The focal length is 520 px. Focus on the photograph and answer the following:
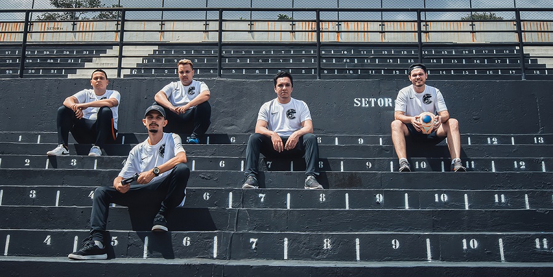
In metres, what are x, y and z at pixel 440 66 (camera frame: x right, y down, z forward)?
(4.04, -1.76, 12.70)

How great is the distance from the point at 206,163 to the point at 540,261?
3.61 meters

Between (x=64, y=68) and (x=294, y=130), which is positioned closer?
(x=294, y=130)

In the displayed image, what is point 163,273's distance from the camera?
4020 millimetres

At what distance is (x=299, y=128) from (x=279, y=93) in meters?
0.48

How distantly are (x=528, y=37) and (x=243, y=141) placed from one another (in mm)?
12562

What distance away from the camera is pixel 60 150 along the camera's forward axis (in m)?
6.32

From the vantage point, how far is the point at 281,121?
616cm

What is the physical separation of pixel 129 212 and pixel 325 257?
186 centimetres

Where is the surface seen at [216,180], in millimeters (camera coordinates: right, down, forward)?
(-656, 454, 5660)

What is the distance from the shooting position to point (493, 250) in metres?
4.27

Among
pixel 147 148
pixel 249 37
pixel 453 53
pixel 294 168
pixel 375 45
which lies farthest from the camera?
pixel 249 37

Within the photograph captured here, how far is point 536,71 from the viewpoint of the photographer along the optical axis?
13.1 meters

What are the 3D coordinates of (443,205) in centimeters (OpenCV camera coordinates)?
(163, 66, 504)

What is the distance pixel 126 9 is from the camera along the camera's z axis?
28.4 ft

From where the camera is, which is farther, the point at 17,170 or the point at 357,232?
the point at 17,170

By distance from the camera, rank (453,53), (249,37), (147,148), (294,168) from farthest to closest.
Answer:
1. (249,37)
2. (453,53)
3. (294,168)
4. (147,148)

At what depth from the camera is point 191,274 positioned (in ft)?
13.1

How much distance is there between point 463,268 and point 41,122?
6967mm

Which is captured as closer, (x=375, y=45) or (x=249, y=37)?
(x=375, y=45)

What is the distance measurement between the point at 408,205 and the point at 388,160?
114 centimetres

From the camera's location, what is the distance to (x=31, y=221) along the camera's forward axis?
486 centimetres

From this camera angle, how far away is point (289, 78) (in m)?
6.23
